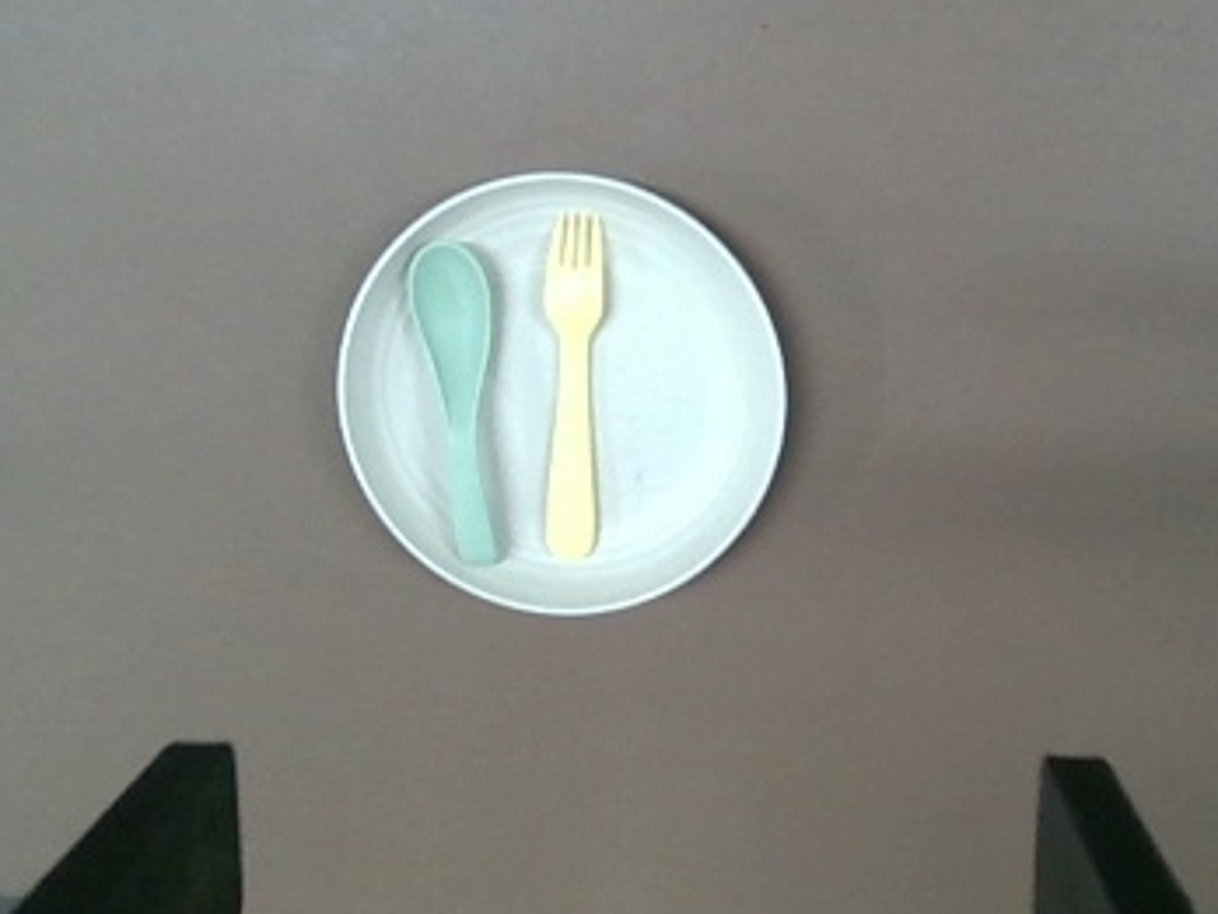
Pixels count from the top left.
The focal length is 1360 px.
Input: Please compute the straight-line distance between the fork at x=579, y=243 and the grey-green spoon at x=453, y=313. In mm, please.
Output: 65 millimetres.
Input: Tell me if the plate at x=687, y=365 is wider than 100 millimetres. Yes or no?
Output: Yes.
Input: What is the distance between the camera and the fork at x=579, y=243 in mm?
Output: 608 millimetres.
